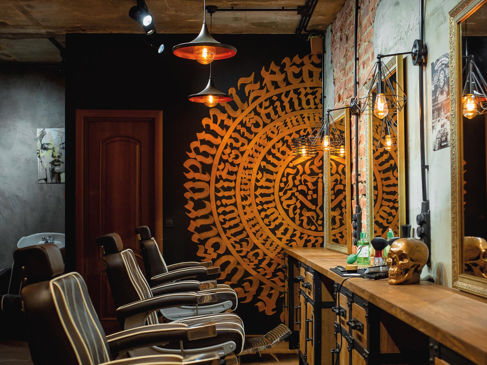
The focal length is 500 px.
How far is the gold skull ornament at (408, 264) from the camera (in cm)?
232.0
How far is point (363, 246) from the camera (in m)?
3.252
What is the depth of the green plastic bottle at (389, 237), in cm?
319.7
